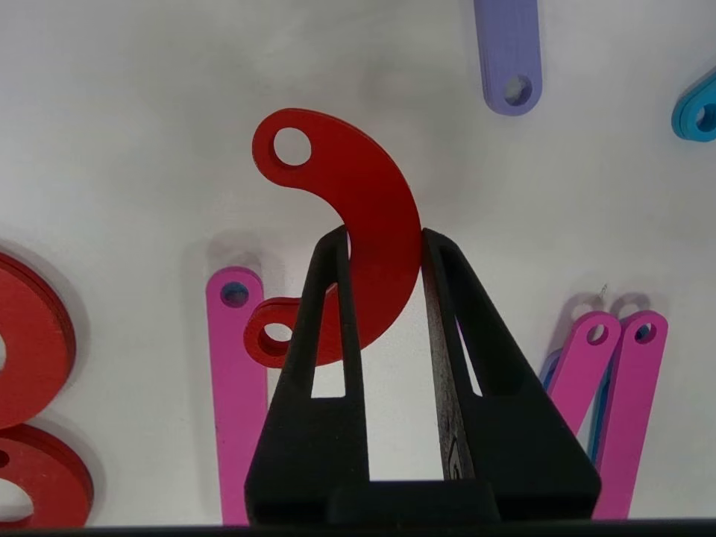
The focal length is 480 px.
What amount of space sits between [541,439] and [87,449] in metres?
0.19

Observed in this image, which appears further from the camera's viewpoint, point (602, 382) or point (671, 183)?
point (602, 382)

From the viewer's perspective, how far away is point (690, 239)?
198mm

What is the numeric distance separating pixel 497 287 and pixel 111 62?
0.515 ft

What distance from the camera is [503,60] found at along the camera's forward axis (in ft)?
0.51

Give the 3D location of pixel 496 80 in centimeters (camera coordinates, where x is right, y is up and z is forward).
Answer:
(4.6, 6.2, 15.8)

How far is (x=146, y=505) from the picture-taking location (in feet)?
0.67

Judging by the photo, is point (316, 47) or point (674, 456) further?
point (674, 456)

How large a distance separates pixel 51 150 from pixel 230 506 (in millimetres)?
155

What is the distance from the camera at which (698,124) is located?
180mm

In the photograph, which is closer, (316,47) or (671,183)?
(316,47)

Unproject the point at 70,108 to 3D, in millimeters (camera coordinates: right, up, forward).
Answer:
(-91, 50, 149)

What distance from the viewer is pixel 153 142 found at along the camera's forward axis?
0.16 meters

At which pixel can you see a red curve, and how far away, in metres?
[356, 223], 0.125 metres

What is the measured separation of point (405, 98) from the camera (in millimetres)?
162

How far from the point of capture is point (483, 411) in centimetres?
7.7

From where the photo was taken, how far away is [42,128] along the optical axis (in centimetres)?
15.0

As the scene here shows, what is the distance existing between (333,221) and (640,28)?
0.13m
